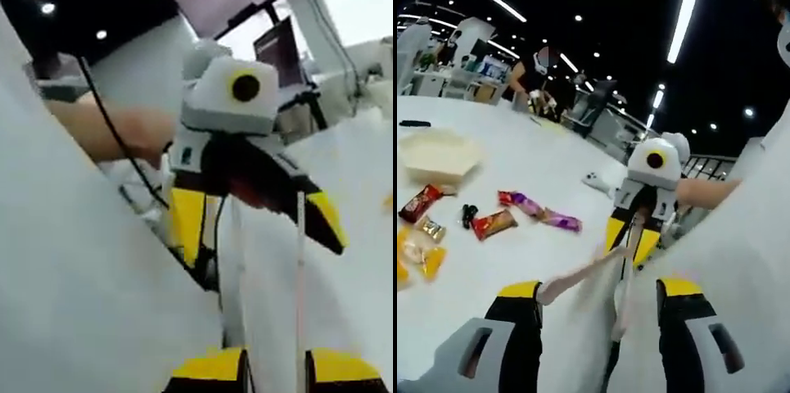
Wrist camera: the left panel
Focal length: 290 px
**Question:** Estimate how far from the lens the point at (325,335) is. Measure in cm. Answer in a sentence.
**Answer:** In this image, the depth of the point at (325,335) is roughly 21 cm.

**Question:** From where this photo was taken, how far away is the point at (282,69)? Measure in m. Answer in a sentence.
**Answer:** The distance from the camera to the point at (282,69) is 0.88 m.

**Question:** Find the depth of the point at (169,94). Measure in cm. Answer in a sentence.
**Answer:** The point at (169,94) sits 419 cm from the camera.

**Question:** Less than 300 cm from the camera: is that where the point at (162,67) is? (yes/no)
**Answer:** No.

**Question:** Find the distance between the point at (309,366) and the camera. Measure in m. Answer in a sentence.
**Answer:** In camera coordinates, the point at (309,366) has a depth of 0.09 m.

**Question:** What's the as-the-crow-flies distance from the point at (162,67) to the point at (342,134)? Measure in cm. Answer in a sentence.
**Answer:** Measured point to point, the point at (162,67) and the point at (342,134) are 402 cm apart.

